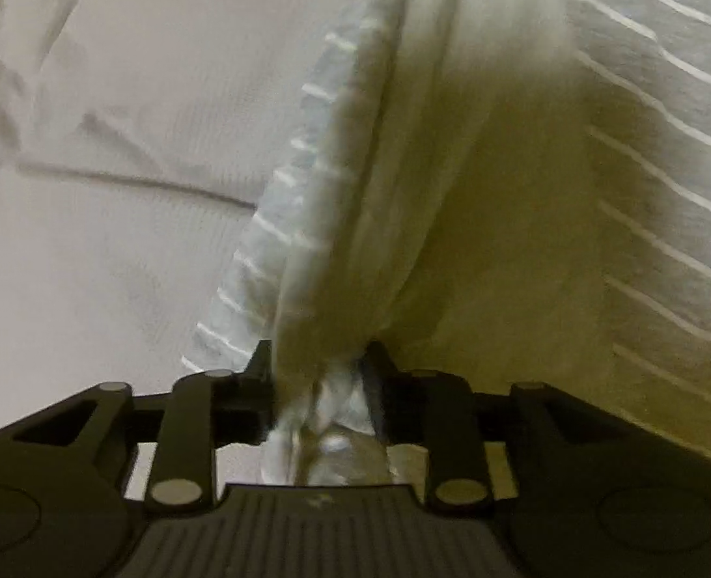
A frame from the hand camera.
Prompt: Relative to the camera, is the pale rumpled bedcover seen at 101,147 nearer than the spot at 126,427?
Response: No

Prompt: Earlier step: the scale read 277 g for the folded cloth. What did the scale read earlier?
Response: The scale read 277 g.

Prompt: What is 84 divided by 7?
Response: 84 divided by 7 is 12.

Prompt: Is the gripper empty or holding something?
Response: Holding bunched fabric

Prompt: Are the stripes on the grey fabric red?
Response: No, the stripes on the grey fabric are white.

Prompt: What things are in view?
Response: A dark two-jawed gripper, a grey cloth with white stripes and a plain pale side or layer, and a pale wrinkled fabric surface.

